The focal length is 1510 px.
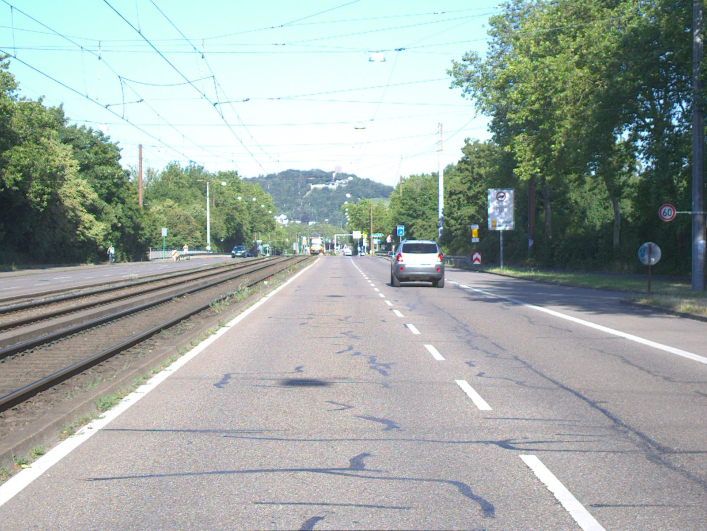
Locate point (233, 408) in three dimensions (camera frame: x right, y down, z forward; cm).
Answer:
(-109, 129, 1382)

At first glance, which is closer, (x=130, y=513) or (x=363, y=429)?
(x=130, y=513)

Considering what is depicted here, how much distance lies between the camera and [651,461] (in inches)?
427

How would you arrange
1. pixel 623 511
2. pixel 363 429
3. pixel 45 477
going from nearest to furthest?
pixel 623 511
pixel 45 477
pixel 363 429

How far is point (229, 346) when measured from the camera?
21.8m

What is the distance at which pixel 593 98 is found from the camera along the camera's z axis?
72802 mm

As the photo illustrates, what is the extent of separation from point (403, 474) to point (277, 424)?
2820 mm

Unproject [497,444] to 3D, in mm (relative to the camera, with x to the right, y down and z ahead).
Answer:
(1095, 1356, 11533)

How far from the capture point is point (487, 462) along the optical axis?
10.6 metres

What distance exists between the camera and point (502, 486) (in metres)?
9.70

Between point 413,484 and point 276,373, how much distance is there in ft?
25.9

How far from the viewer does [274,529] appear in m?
8.15

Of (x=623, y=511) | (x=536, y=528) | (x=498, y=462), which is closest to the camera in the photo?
(x=536, y=528)

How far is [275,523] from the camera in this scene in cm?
827

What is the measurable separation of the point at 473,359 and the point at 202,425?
7902mm

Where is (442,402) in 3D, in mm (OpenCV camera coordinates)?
(858, 1304, 14568)

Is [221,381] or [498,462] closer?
[498,462]

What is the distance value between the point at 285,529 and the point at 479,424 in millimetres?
5001

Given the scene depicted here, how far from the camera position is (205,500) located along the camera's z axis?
29.5ft

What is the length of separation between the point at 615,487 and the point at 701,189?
58.7 metres

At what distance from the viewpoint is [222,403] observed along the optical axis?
14.2m

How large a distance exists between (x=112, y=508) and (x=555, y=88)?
6568 cm

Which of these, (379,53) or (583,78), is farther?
(583,78)
